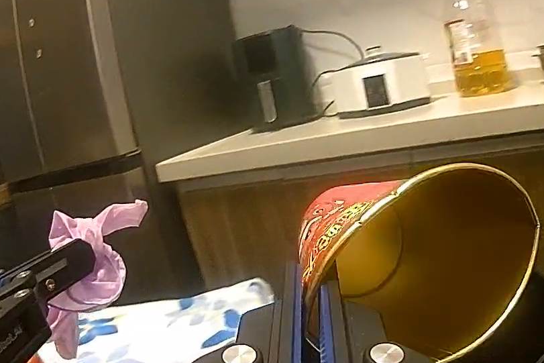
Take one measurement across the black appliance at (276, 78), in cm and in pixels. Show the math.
Real size ≈ 20.6 cm
Edge pixels: (245, 87), (310, 70)
Size in the image = √((310 - 245)² + (87 - 70)²) = 67 px
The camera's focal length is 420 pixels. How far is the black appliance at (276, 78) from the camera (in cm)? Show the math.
Distance from the camera = focal length · real size / size in the image = 420 · 20.6 / 67 = 129.1 cm
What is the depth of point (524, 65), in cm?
114.7
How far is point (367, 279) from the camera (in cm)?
17.2
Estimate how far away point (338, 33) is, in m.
1.34
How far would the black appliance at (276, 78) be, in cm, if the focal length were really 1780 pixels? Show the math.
Distance from the camera = focal length · real size / size in the image = 1780 · 20.6 / 67 = 547.3 cm
